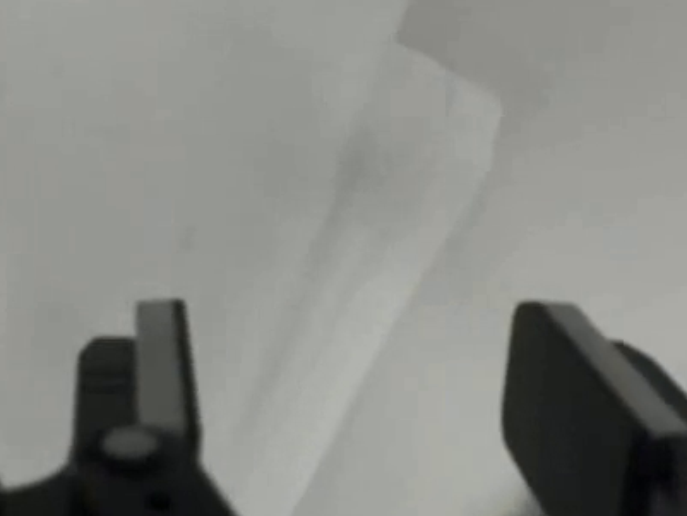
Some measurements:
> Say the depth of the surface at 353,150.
About 28.7 cm
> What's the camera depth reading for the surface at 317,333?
About 30.2 cm
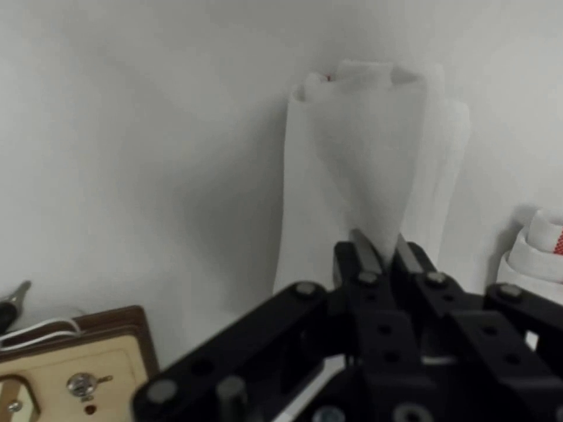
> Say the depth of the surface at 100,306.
About 25.7 cm
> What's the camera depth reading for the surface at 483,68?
About 25.2 cm
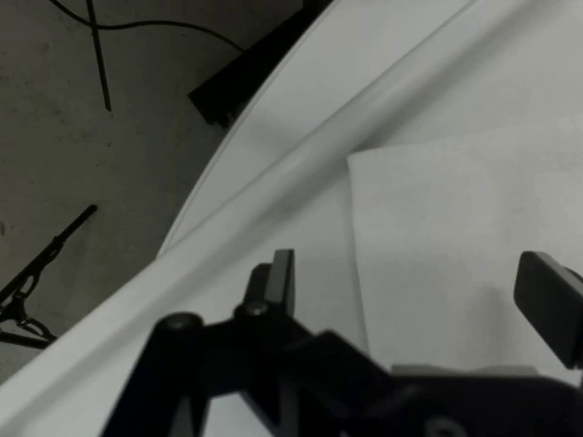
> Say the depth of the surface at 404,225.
About 18.6 cm
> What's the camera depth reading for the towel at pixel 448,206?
About 18.4 cm
